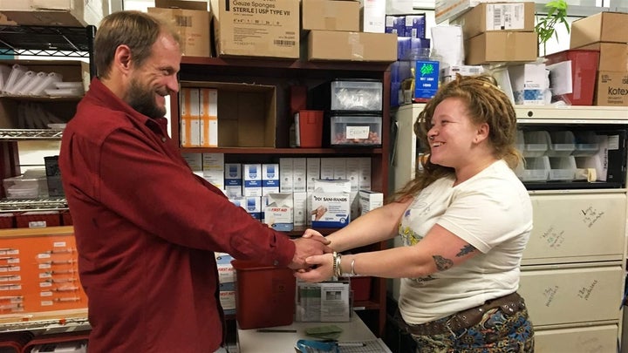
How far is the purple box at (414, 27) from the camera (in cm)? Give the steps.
Edge pixels: (415, 14), (415, 38)
Physical size ≈ 12.9 cm
Size in pixels = 38 − 14 = 24 px
Focal length ≈ 430 px
Distance from the camera = focal length × physical size / size in pixels = 430 × 12.9 / 24 = 231.1 cm
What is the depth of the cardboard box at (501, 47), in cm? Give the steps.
Edge pixels: (464, 49), (538, 44)
Physical size ≈ 36.8 cm
Size in pixels = √((538 − 464)² + (49 − 44)²) = 74 px
Distance from the camera = focal length × physical size / size in pixels = 430 × 36.8 / 74 = 213.8 cm
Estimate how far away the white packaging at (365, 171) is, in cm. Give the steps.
Edge pixels: (366, 157), (365, 189)
Physical size ≈ 17.5 cm
Size in pixels = √((366 − 365)² + (189 − 157)²) = 32 px
Distance from the camera = focal length × physical size / size in pixels = 430 × 17.5 / 32 = 235.2 cm
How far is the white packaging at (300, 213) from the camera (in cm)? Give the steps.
Edge pixels: (300, 191), (300, 230)
Physical size ≈ 19.9 cm
Size in pixels = 230 − 191 = 39 px
Distance from the camera = focal length × physical size / size in pixels = 430 × 19.9 / 39 = 219.4 cm
